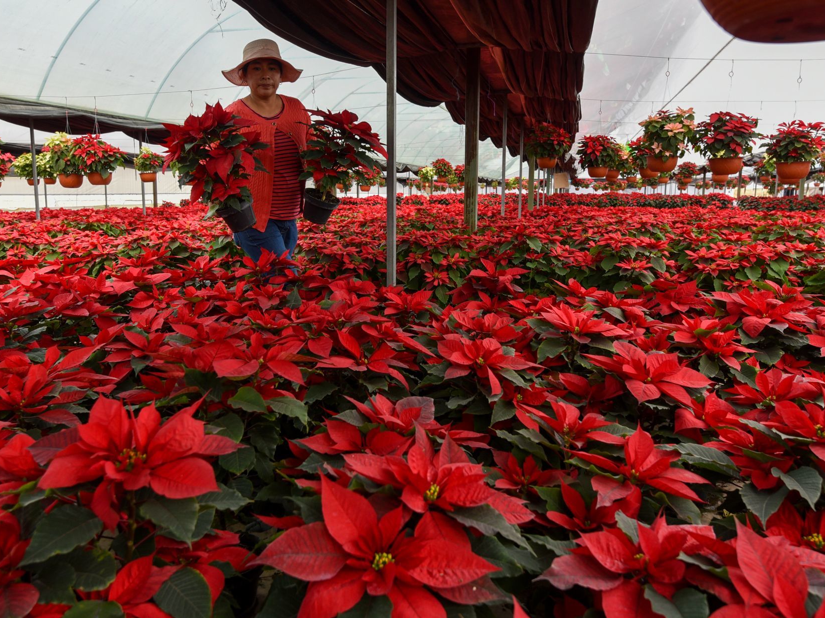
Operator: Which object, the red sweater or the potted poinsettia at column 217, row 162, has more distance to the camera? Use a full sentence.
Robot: Looking at the red sweater and the potted poinsettia at column 217, row 162, the one further back is the red sweater.
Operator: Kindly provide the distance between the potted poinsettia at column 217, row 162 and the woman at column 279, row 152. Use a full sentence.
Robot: The estimated distance from the woman at column 279, row 152 to the potted poinsettia at column 217, row 162 is 1.9 ft.
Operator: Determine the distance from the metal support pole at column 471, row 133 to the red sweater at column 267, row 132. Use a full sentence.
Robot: The vector from the metal support pole at column 471, row 133 to the red sweater at column 267, row 132 has a length of 7.0 ft.
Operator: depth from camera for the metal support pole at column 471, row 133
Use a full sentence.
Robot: From the lens, the metal support pole at column 471, row 133 is about 14.4 ft away.
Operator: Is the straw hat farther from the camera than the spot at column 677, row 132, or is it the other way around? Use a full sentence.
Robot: Out of the straw hat and the spot at column 677, row 132, the one further from the camera is the spot at column 677, row 132.
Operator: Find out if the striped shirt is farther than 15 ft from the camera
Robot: no
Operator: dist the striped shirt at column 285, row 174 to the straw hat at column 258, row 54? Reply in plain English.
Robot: Straight-line distance, the striped shirt at column 285, row 174 to the straw hat at column 258, row 54: 1.7 ft.
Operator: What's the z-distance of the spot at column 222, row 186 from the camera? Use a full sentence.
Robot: From the viewpoint of this photo, the spot at column 222, row 186 is 7.3 ft away.
